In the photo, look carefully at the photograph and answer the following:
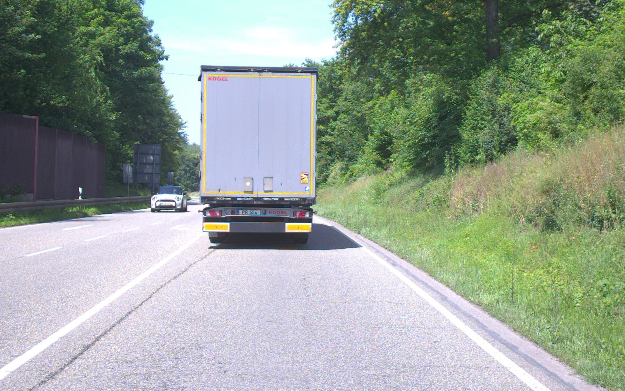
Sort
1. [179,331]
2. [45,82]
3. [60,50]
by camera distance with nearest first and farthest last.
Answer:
[179,331], [45,82], [60,50]

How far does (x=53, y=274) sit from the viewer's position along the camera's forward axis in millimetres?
17455

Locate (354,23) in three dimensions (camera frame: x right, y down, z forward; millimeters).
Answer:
(1967, -7362, 49398)

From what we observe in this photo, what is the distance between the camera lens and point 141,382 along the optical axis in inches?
334

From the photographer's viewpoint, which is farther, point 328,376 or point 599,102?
point 599,102

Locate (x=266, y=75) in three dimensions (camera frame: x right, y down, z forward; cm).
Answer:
(-92, -244, 2358)

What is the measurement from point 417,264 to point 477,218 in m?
7.44

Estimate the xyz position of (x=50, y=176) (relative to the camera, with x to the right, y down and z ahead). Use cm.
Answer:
(-1230, -69, 5282)

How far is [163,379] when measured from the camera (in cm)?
858

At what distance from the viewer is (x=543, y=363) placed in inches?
374

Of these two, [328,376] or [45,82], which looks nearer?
[328,376]

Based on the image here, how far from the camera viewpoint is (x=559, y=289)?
13.9 m

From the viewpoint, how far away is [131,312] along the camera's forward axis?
12.6 metres

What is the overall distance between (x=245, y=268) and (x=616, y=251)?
20.9 feet

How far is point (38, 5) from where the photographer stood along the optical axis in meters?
53.5

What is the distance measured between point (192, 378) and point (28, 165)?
43.1m

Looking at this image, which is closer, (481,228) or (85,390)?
(85,390)

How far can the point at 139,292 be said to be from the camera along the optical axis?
48.6 ft

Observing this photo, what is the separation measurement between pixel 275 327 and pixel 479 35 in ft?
102

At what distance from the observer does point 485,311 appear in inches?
527

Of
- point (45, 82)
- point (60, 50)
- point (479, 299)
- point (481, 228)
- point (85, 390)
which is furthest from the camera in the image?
point (60, 50)

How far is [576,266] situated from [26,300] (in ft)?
25.8

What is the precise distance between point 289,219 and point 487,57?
726 inches
